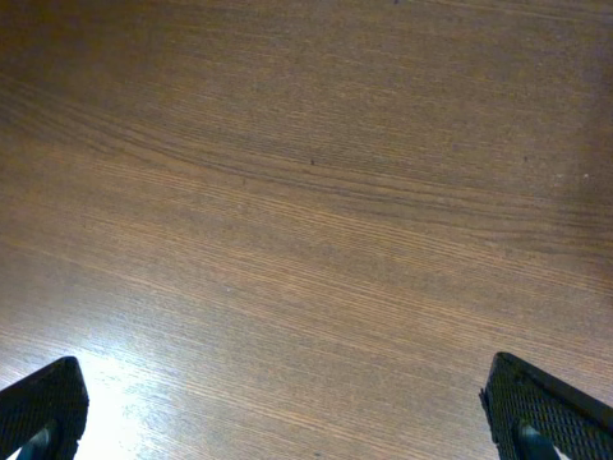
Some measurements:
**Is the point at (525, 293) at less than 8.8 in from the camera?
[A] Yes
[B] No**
B

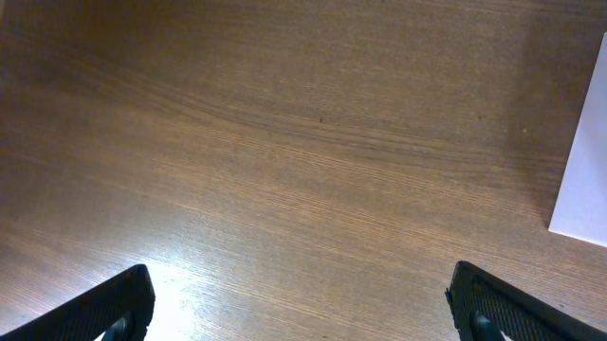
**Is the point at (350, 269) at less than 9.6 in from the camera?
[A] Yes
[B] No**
B

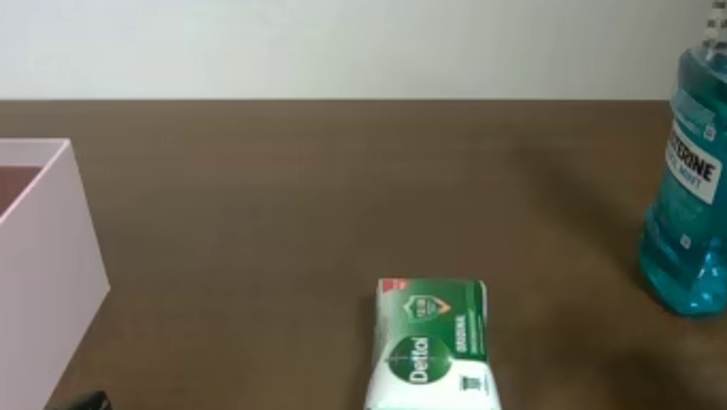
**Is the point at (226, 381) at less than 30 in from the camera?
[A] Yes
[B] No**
A

